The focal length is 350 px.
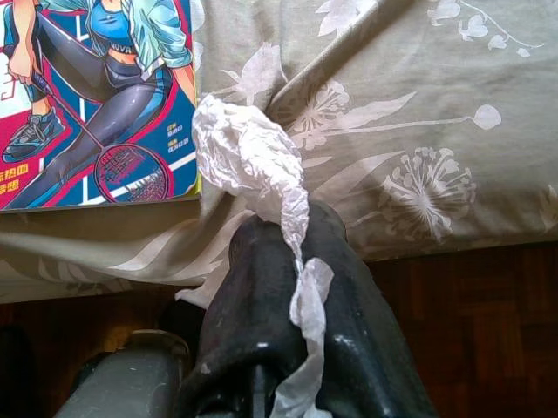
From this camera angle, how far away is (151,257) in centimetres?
26.3

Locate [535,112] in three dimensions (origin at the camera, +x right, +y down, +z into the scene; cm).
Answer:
(22.2, -8.0, 30.2)

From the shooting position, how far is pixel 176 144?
0.24m

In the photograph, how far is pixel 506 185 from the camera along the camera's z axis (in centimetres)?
30.8

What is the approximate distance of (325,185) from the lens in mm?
278

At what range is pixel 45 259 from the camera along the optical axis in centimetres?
27.6

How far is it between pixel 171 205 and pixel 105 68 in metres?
0.10

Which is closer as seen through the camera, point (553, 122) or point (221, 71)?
point (221, 71)

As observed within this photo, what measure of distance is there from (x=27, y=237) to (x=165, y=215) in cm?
9.7

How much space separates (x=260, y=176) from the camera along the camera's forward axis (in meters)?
0.08

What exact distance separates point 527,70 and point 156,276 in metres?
0.35

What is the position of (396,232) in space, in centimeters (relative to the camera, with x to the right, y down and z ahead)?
(10.3, 2.4, 30.8)

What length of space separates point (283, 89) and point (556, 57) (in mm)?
246

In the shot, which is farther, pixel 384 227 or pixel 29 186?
pixel 384 227

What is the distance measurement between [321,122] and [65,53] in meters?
0.19

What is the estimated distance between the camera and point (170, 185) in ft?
0.79

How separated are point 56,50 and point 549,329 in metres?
1.05

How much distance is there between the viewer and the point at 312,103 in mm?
272

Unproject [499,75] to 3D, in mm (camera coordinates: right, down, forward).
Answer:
(188, -111, 299)

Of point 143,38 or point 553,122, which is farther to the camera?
point 553,122

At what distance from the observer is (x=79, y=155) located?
23.7cm
